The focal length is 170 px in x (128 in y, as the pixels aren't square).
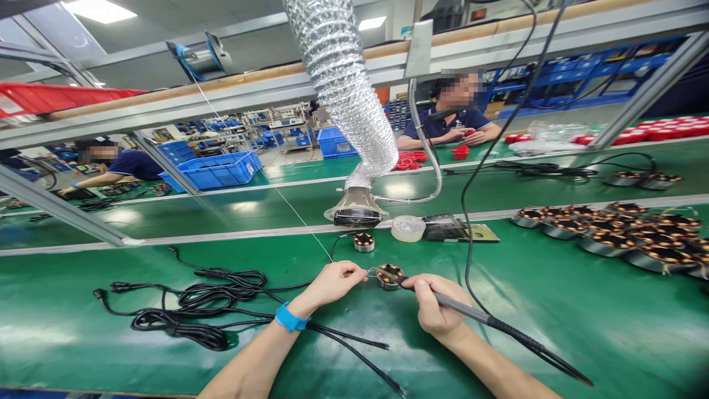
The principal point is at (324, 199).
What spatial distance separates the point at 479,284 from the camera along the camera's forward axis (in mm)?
336

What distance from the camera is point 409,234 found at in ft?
1.544

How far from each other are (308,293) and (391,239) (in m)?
0.309

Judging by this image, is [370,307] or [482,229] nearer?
[370,307]

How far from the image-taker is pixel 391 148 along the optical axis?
374 millimetres

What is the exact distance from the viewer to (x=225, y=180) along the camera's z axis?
108.8 centimetres

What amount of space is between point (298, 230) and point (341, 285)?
0.321 metres

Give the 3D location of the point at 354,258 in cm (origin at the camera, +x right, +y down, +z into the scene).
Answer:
(7.8, 20.6, 45.6)

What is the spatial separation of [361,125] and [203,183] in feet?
3.661

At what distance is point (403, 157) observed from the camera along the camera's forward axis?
0.970 meters

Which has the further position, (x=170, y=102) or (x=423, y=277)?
(x=170, y=102)

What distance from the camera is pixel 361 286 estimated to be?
1.287ft

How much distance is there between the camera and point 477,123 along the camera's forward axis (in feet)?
3.794

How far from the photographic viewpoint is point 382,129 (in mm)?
313

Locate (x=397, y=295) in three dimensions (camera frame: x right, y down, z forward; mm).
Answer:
(149, 263, 357)

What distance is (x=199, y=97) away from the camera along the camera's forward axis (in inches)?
12.33

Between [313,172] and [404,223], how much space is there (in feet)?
2.270

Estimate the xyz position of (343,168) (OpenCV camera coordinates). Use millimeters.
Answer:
(115, -258, 1092)

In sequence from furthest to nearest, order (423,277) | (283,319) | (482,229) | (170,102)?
1. (482,229)
2. (170,102)
3. (283,319)
4. (423,277)

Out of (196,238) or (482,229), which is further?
(196,238)

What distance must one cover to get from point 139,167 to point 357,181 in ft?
5.592

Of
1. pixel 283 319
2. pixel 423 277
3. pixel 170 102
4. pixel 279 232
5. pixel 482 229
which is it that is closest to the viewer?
pixel 423 277

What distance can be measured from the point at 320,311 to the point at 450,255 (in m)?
0.344
